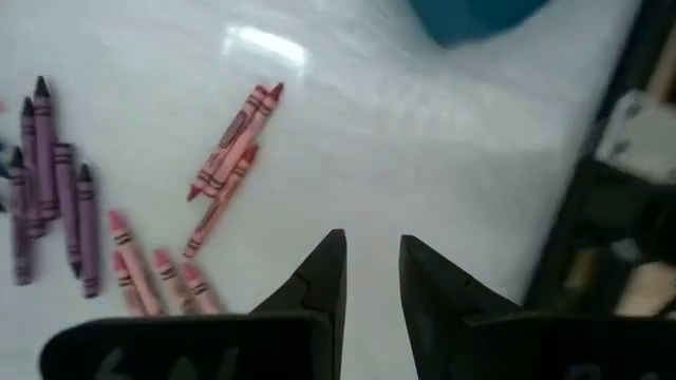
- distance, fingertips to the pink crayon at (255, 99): 161mm
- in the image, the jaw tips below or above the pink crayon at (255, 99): below
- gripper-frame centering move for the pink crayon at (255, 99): left: 68mm and up: 33mm
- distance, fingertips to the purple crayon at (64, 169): 223mm
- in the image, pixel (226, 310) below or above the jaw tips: below
